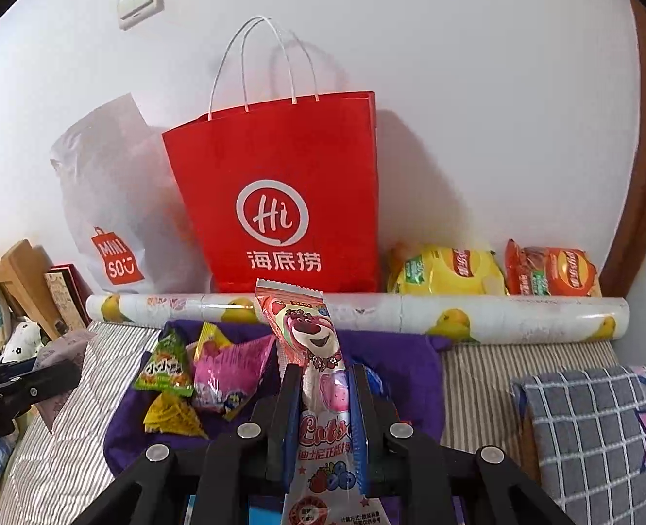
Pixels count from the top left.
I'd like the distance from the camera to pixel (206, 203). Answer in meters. 0.331 meters
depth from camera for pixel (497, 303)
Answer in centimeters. 30.1 centimeters
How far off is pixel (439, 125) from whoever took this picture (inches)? 13.8 inches
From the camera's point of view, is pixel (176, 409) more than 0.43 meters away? no
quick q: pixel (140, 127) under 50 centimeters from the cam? yes
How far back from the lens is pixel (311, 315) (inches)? 5.2 inches
